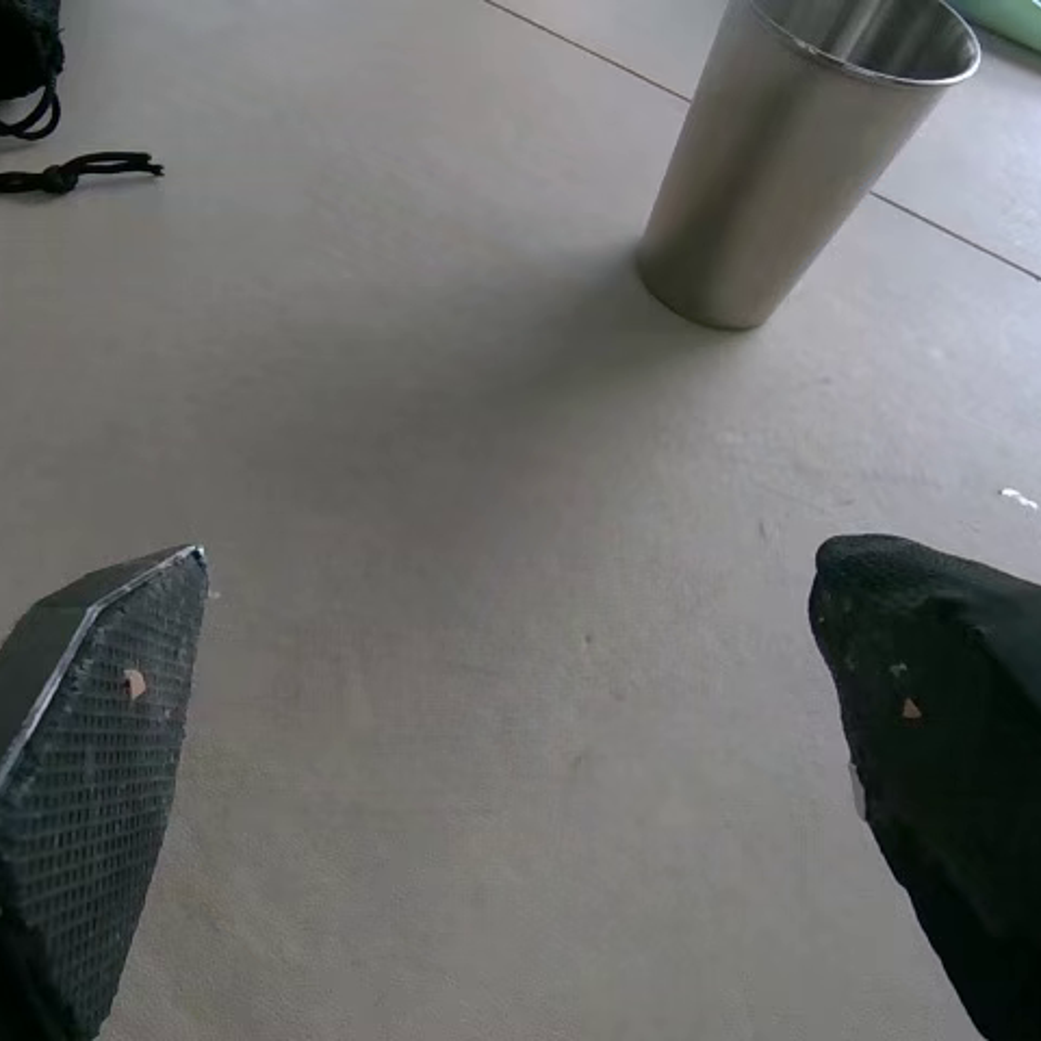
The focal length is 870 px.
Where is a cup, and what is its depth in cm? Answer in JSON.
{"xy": [797, 150], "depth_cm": 23.0}
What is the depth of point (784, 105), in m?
0.22
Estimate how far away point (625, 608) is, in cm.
20.4
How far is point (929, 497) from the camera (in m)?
0.24
